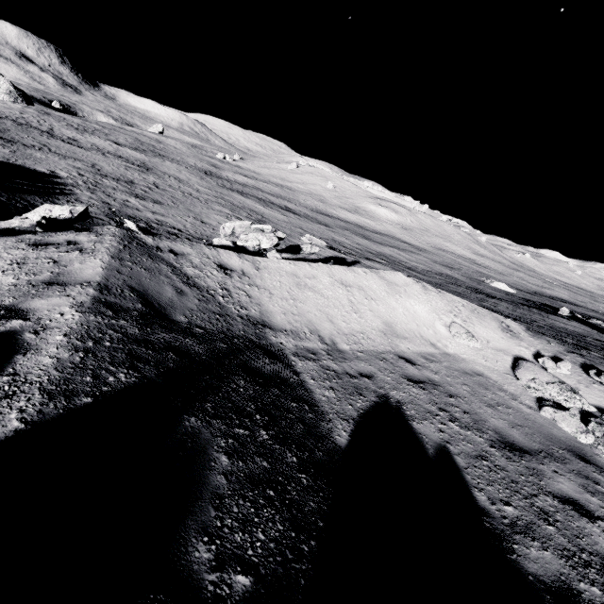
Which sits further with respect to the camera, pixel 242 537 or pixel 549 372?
pixel 549 372

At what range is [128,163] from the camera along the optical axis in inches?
1944

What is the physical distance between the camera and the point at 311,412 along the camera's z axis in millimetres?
5172

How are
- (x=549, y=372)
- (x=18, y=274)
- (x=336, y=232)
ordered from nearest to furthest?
(x=18, y=274), (x=549, y=372), (x=336, y=232)

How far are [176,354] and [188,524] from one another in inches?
103

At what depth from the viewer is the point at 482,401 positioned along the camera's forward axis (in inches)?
288

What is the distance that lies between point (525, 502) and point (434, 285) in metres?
37.7

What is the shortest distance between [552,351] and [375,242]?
179 feet

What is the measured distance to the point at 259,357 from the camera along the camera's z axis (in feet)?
19.9

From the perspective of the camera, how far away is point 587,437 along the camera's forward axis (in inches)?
268

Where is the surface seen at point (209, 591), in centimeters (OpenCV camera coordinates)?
(-71, 222, 231)

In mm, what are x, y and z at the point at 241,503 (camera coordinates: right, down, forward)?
(-615, 2035, 3051)

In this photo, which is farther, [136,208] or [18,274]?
[136,208]

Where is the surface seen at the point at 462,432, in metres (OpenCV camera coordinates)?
(3.16, 2.56, 5.92)

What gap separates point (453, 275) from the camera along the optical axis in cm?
5700

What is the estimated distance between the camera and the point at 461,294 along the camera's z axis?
3772 cm

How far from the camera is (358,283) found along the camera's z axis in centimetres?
1074

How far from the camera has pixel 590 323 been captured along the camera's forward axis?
45.4 metres

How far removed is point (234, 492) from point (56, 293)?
4512 millimetres

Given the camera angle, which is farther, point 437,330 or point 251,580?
point 437,330

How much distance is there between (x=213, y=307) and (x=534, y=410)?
839cm

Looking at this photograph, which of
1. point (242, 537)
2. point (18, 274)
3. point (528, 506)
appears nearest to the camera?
point (242, 537)

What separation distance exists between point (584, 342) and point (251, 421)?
36909 mm
